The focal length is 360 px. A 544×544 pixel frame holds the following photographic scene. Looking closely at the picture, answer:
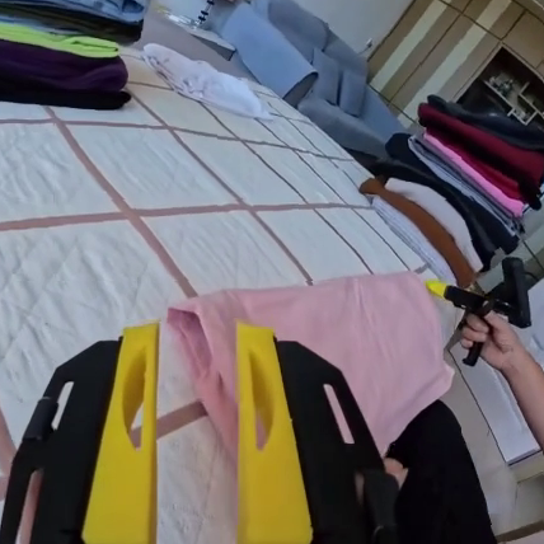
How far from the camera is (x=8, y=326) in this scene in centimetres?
18.5

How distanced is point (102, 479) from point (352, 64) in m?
3.61

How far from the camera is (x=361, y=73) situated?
3.15 m

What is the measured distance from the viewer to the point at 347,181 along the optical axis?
3.055ft

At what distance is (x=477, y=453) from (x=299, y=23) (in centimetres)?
294.3

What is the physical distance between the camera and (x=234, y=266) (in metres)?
0.38

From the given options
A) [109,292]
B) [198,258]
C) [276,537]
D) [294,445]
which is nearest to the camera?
[276,537]

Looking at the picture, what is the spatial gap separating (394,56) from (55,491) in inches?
167.27

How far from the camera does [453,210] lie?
80.2 cm

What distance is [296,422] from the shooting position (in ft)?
0.28

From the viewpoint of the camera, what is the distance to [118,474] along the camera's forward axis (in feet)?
0.20

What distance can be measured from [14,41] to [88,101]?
142 mm

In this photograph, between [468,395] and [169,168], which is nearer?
[169,168]

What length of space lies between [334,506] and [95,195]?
1.139 ft

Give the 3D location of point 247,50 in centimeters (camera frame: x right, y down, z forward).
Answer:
(-7.9, -137.0, 202.6)

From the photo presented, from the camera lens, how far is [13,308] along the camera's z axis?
195mm

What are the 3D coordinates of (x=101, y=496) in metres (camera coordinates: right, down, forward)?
(-0.033, 0.045, 0.056)

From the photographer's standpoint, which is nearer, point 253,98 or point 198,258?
point 198,258

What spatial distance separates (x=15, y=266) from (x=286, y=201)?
1.439ft

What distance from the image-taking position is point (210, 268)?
0.35 metres

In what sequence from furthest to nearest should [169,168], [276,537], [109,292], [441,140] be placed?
[441,140]
[169,168]
[109,292]
[276,537]

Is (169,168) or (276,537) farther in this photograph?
(169,168)

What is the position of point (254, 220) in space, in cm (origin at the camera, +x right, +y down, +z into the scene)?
(-2.1, -6.8, 47.5)
